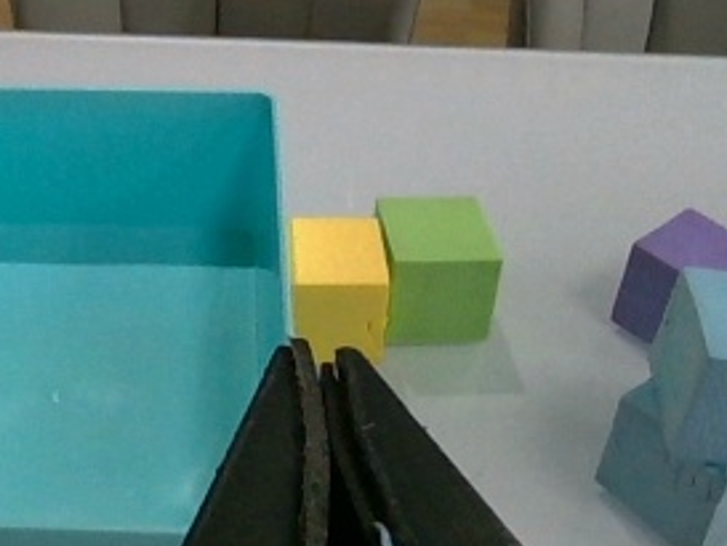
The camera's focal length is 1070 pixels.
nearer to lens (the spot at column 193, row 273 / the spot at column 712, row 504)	the spot at column 712, row 504
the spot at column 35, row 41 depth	91.0 centimeters
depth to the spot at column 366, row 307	58.1 centimeters
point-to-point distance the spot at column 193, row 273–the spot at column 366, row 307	13.4 centimeters
